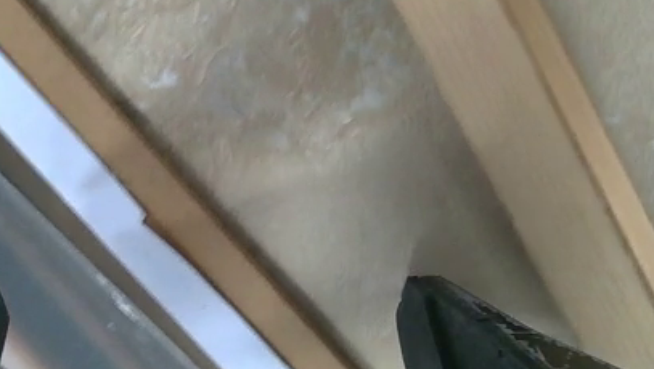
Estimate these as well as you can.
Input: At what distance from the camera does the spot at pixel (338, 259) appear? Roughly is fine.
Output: From the lens, the spot at pixel (338, 259) is about 16 centimeters away.
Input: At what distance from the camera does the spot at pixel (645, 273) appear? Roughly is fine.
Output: Relative to the camera, the spot at pixel (645, 273) sits at a depth of 14 centimeters.
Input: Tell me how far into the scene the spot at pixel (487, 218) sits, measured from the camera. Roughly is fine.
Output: The distance from the camera to the spot at pixel (487, 218) is 15 centimeters.
